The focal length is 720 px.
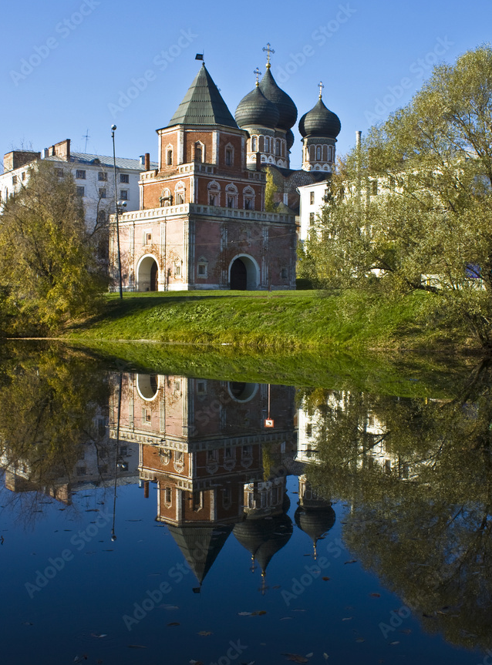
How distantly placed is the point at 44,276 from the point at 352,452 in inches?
1079

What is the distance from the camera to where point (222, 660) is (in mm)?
4682

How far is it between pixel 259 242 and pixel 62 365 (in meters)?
29.8

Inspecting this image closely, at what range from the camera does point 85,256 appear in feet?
116

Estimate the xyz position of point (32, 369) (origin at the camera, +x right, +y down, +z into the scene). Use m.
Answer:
(-6.18, 1.07, 21.10)

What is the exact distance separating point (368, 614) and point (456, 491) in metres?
3.10

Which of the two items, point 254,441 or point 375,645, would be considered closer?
point 375,645

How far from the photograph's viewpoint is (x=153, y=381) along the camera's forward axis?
63.2 feet

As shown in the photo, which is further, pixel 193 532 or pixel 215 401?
pixel 215 401

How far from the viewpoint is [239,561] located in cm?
645

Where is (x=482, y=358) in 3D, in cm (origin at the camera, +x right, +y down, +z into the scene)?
(769, 85, 2347)

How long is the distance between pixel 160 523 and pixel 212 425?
5.27m

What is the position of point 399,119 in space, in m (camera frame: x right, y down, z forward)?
(5.01, -6.95, 23.50)

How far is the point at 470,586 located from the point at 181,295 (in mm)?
37222

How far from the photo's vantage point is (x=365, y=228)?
23.9m

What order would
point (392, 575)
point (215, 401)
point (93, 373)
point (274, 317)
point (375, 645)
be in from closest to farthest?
point (375, 645) < point (392, 575) < point (215, 401) < point (93, 373) < point (274, 317)

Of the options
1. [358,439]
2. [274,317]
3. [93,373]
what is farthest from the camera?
[274,317]

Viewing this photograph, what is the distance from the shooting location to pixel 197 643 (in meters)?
4.89

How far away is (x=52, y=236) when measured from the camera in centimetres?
3446

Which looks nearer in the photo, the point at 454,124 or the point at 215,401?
the point at 215,401

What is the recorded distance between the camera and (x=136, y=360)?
83.9 ft

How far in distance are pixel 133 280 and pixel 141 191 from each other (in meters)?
7.26

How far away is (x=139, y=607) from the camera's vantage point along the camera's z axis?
546cm
